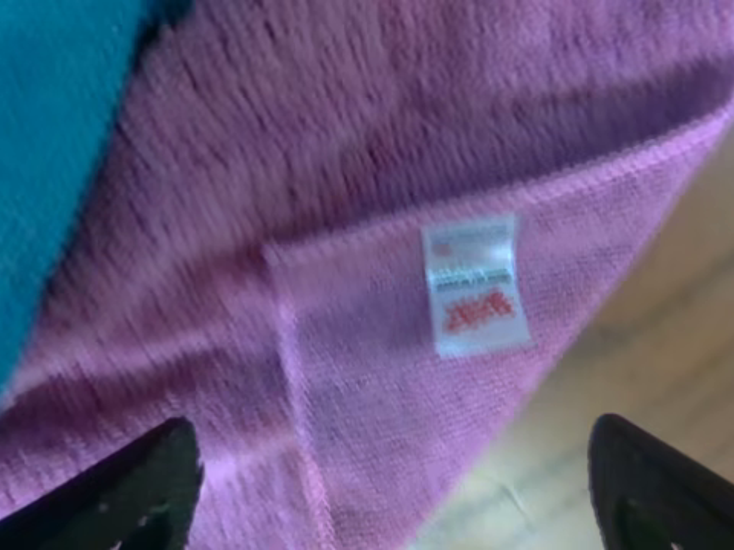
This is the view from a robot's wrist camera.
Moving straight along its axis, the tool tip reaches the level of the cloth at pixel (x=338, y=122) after 3 cm.
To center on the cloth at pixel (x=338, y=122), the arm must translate left.
